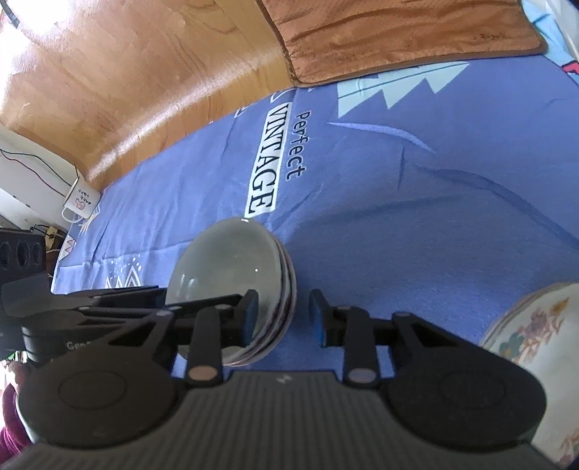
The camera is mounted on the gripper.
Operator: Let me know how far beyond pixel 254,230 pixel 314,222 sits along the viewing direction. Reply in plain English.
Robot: About 46 mm.
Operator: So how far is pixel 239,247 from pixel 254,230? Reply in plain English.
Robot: roughly 22 mm
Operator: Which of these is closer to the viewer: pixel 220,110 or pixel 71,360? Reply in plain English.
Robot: Pixel 71,360, it seems.
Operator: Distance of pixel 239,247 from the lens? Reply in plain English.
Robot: Its depth is about 171 mm.
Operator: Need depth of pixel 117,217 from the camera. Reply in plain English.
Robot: Pixel 117,217 sits about 445 mm away.
